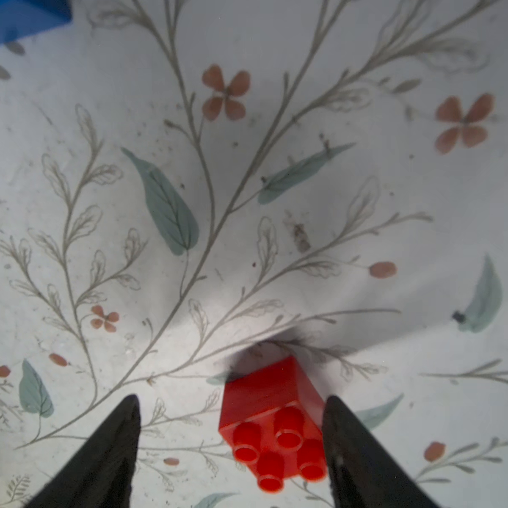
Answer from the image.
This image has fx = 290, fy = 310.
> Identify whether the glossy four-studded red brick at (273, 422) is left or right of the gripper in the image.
I'd say right.
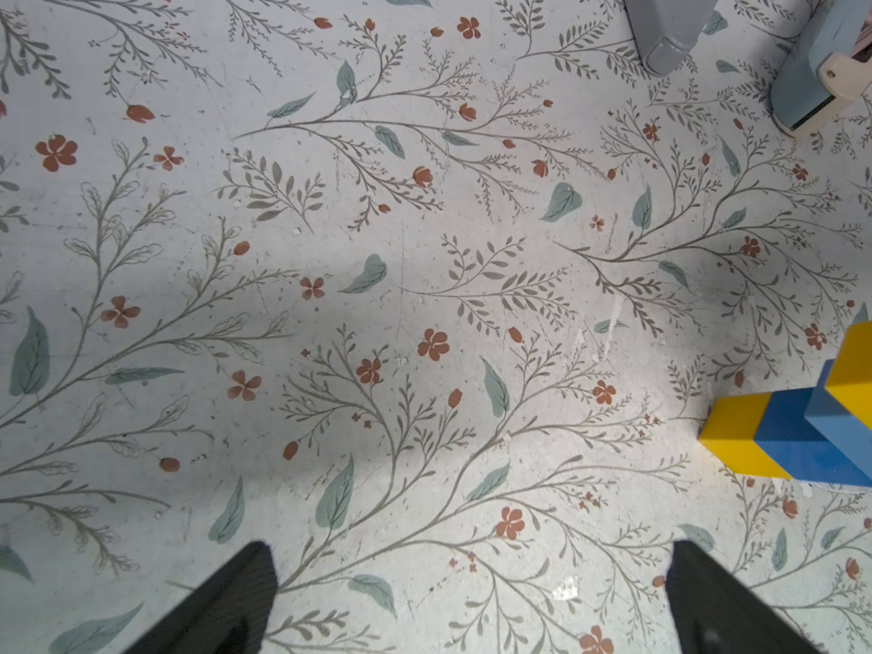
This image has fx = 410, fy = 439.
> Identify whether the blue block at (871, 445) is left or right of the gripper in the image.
I'd say right.
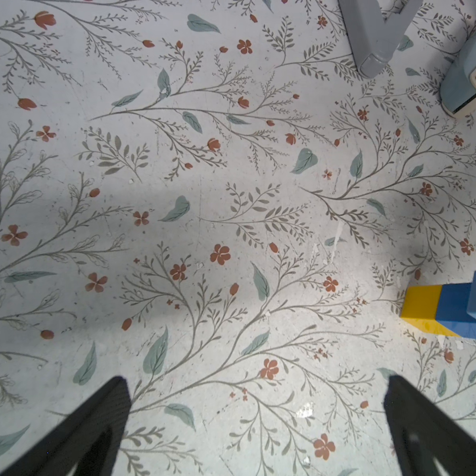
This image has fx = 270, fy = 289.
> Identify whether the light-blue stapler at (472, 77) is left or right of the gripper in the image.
I'd say right.
